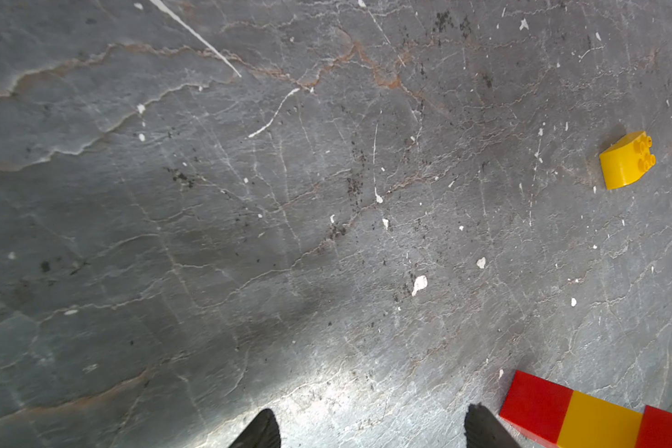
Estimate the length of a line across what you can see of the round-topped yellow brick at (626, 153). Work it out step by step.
True size ≈ 3.9 cm
Edges: (622, 137), (634, 182)
Size in pixels = √((634 − 622)² + (182 − 137)²) = 47 px
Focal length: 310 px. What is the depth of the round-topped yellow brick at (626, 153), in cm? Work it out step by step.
Distance from the camera = focal length × true size ÷ size in pixels = 310 × 3.9 ÷ 47 = 25.7 cm
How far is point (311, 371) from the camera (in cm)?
14.1
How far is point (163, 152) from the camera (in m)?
0.114
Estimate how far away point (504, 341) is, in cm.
20.6
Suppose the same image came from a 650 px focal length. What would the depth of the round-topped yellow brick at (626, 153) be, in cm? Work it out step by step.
Distance from the camera = focal length × true size ÷ size in pixels = 650 × 3.9 ÷ 47 = 53.9 cm
